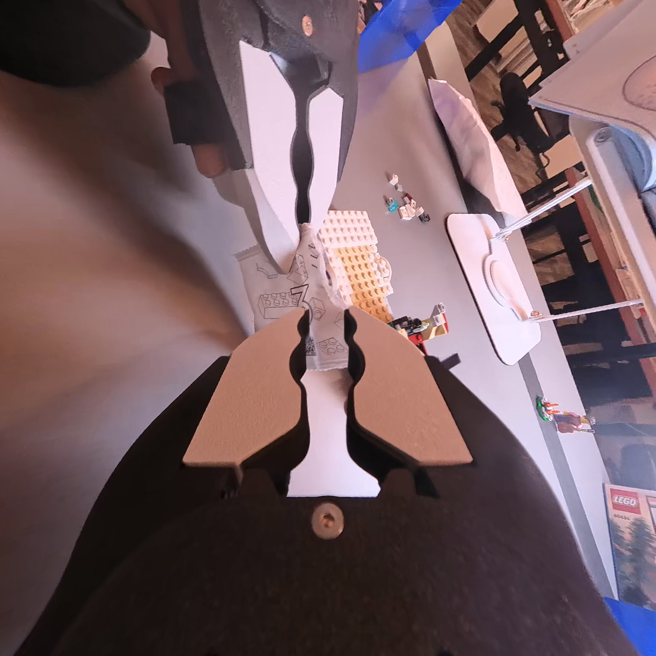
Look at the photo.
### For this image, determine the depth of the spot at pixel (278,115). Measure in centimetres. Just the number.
11.8

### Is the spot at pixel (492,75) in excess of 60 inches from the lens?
yes

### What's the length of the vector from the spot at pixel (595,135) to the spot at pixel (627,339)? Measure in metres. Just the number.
1.566

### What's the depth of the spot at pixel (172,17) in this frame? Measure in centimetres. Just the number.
10.9

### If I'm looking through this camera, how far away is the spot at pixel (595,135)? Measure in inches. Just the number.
10.7

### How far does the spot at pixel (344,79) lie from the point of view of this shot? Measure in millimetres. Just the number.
141

